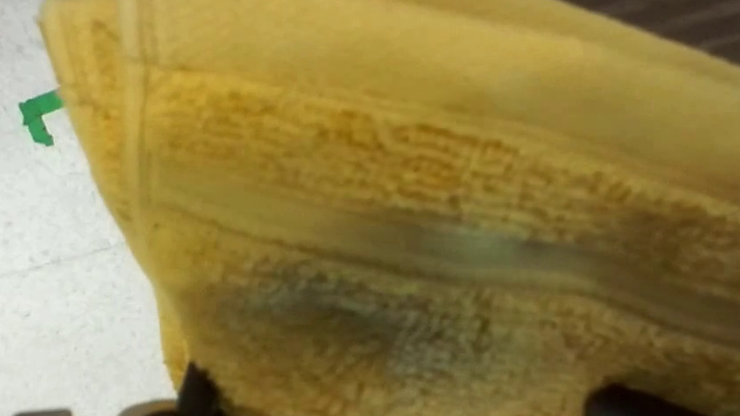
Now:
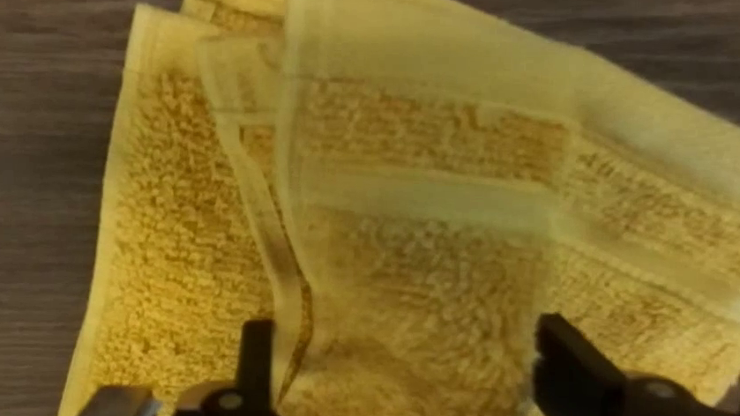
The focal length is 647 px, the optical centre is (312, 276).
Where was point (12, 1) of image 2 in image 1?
out of view
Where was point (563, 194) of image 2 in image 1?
moved
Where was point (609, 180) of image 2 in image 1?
moved
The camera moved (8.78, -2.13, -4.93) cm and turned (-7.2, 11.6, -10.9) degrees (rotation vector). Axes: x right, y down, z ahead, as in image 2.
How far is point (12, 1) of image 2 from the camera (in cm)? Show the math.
Match in image 1: out of view, so can't triangulate
Depth: about 14.6 cm
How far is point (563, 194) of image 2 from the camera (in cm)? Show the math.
Match in image 1: it moved, so can't triangulate
Depth: about 15.0 cm
